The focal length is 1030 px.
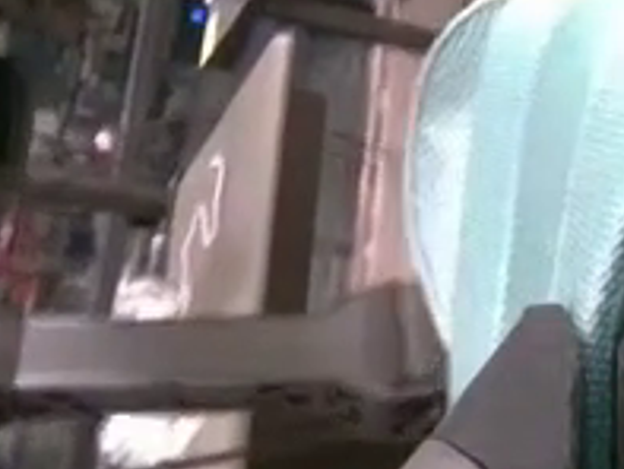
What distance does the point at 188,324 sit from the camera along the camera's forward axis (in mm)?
547

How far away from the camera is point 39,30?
294 millimetres

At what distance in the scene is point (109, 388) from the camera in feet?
1.728

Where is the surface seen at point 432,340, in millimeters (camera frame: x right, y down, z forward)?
(64, 55, 536)

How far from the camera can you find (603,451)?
9.2 cm

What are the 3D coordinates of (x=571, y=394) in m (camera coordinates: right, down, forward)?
(0.021, 0.013, 0.081)

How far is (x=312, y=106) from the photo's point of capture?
104.9cm

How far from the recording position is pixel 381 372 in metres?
0.532

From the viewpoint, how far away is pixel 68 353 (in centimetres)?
53.3

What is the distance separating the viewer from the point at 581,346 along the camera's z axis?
9.4cm

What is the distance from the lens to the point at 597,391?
0.091 m

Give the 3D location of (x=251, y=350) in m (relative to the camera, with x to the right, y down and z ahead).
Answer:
(-0.027, 0.058, 0.539)
